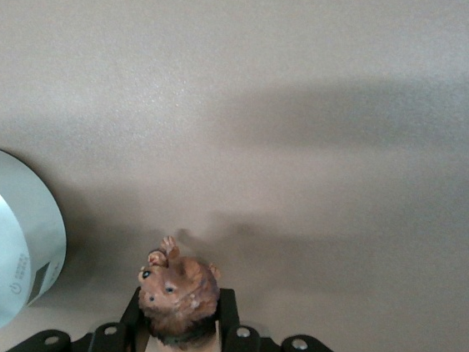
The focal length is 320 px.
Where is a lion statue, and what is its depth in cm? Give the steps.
Location: (182, 296)
Edges: (144, 315), (214, 314)
Span in the image = sqrt((214 - 144)**2 + (315 - 314)**2) = 70 px
Physical span ~ 2.8 cm
Distance from the camera = focal length * physical span / span in the image = 320 * 2.8 / 70 = 12.8 cm
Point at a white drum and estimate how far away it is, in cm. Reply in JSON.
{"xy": [6, 237], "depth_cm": 18.0}
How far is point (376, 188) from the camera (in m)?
0.180
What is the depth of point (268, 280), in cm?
20.3
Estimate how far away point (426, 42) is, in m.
0.158
